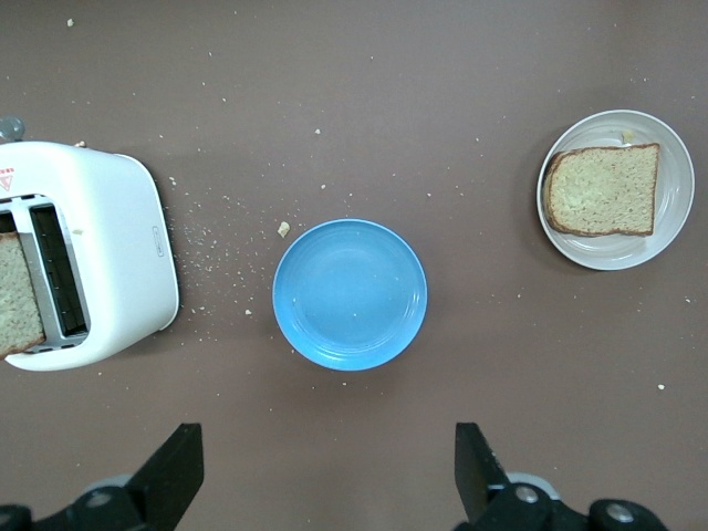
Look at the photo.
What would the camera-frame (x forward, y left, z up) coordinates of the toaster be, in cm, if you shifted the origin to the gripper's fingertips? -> 23.4, 24.7, 12.1
